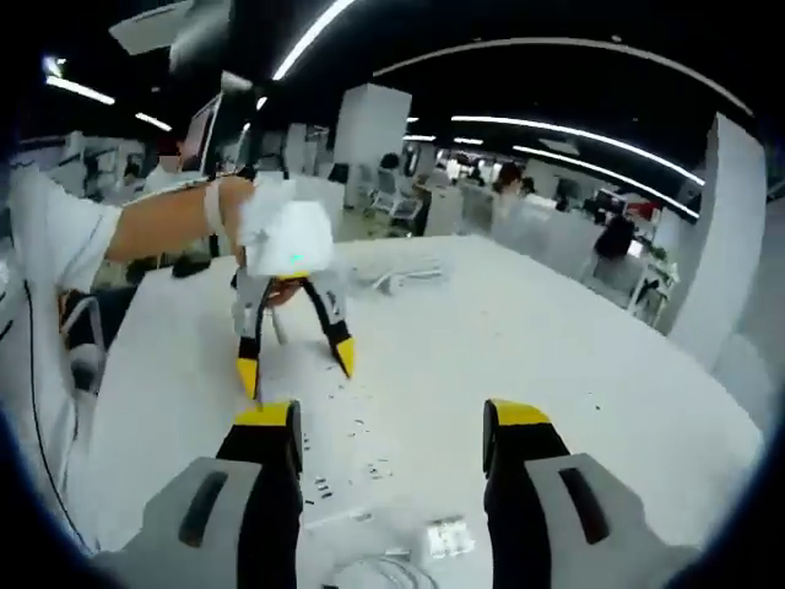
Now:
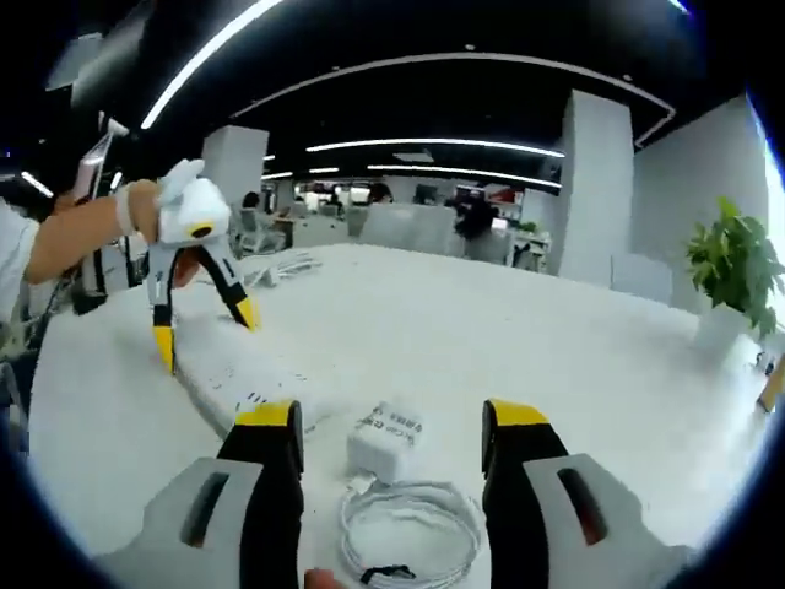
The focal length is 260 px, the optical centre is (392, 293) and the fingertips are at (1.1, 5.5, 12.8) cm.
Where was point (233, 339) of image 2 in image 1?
[321, 393]
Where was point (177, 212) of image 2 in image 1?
[262, 253]
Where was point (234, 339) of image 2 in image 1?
[323, 394]
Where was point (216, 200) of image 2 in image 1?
[314, 239]
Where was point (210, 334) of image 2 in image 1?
[299, 377]
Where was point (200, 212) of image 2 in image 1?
[291, 258]
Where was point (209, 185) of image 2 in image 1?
[308, 213]
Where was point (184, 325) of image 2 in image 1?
[276, 351]
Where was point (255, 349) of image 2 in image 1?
[341, 415]
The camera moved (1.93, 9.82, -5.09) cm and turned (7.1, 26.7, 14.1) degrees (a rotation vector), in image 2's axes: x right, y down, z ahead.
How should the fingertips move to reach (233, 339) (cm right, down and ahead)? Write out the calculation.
In image 1: (321, 393)
Lens distortion: large, but it has little effect on this depth
With the camera's turn undone = (321, 393) rotated by (-7.1, -26.7, -14.1) degrees = (193, 505)
Shift in y = 505 - 339 = 166 px
Pixels from centre = 505 - 293 = 212 px
Depth = (focal length * move down - pixels from centre * move ahead) / shift = (260 * 9.82 - 212 * (-5.09)) / 166 = (2553.2 - (-1079.08)) / 166 = 3632.28 / 166 = 21.9 cm
Right of the camera ~ -15.6 cm
Down from the camera ~ 4.5 cm
From the fingertips = (right, down, depth) - fingertips = (-15.6, 4.5, 21.9) - (1.1, 5.5, 12.8) = (-16.7, -1.0, 9.1) cm
Between the fingers? no
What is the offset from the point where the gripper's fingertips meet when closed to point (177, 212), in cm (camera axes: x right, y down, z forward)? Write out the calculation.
In image 1: (262, 253)
Lens distortion: too large to triangulate
Depth by eye ~ 16.6 cm
Right of the camera ~ -19.4 cm
Down from the camera ~ -7.3 cm
From the fingertips = (right, down, depth) - fingertips = (-19.4, -7.3, 16.6) - (1.1, 5.5, 12.8) = (-20.5, -12.8, 3.8) cm
Between the fingers? no
